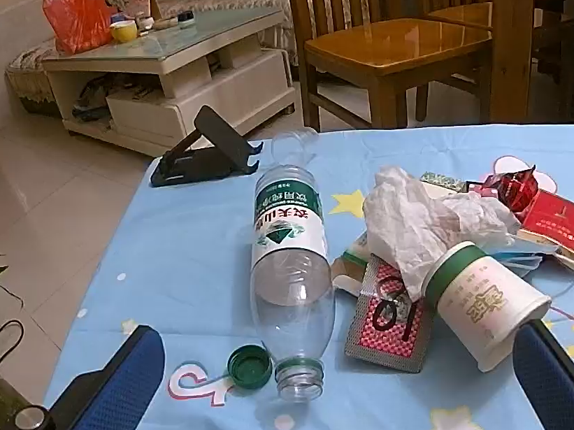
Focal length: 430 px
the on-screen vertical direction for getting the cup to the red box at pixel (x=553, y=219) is up
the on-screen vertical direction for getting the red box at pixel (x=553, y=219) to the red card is down
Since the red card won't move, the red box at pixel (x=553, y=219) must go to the left in the image to meet it.
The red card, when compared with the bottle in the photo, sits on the right.
